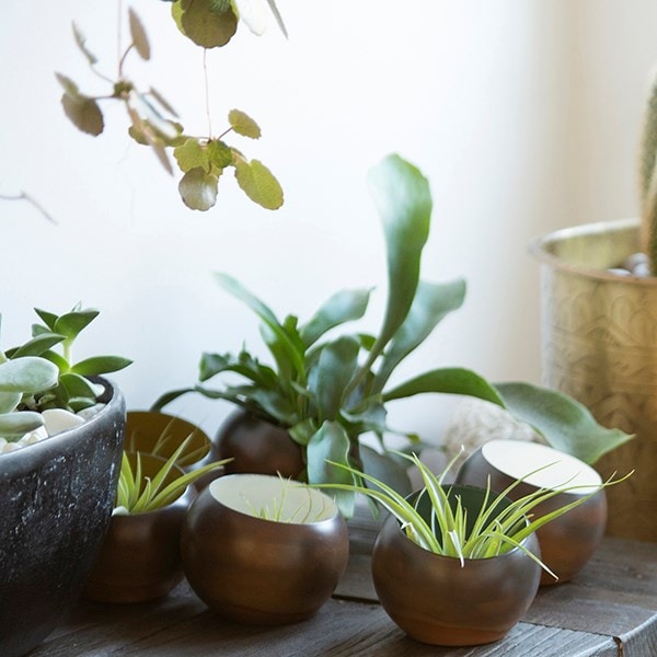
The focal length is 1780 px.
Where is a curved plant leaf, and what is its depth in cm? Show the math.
Location: (400, 233)
Opposite edges: (380, 349), (402, 159)
Span in pixels = √((402 − 380)² + (349 − 159)²) = 191 px
Physical span ≈ 12.1 cm
Depth = focal length × physical span ÷ span in pixels = 1780 × 12.1 ÷ 191 = 112.8 cm
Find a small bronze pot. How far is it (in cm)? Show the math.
Location: (263, 549)
Opposite edges: (184, 536), (346, 562)
Span in pixels = √((346 − 184)² + (562 − 536)²) = 164 px
Physical span ≈ 8.9 cm
Depth = focal length × physical span ÷ span in pixels = 1780 × 8.9 ÷ 164 = 96.6 cm
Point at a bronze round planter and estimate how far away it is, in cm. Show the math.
Location: (606, 356)
Opposite edges: (579, 227), (645, 540)
Span in pixels = √((645 − 579)² + (540 − 227)²) = 320 px
Physical span ≈ 22.5 cm
Depth = focal length × physical span ÷ span in pixels = 1780 × 22.5 ÷ 320 = 125.2 cm
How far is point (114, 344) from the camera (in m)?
1.150
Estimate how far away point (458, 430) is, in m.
1.357
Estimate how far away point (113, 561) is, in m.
0.987
